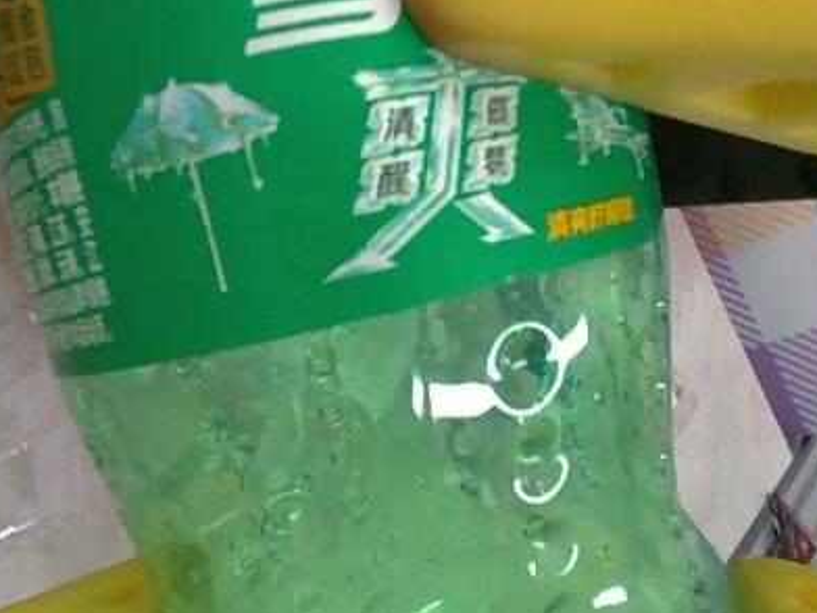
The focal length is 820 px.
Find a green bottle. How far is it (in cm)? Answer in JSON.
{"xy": [344, 270], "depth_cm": 5.9}
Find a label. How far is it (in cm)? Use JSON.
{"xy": [242, 157], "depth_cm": 5.7}
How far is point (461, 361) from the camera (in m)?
0.06
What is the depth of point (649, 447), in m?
0.07
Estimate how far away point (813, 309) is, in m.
0.70
